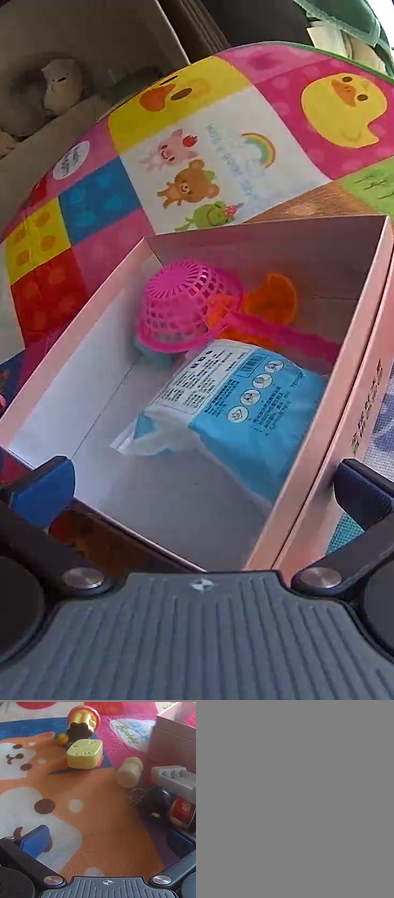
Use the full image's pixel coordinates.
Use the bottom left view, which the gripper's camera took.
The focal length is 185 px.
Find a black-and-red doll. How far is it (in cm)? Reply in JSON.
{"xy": [170, 808], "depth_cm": 16.8}
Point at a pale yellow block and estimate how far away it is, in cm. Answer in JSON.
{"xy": [84, 754], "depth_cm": 21.9}
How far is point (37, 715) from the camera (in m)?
0.358
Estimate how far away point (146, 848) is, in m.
0.156
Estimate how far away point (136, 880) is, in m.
0.058
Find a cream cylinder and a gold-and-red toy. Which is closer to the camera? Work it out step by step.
Cream cylinder: pixel (130, 772), depth ≈ 20.0 cm
Gold-and-red toy: pixel (84, 718), depth ≈ 26.9 cm
Depths: 20.0 < 26.9
Closer: cream cylinder
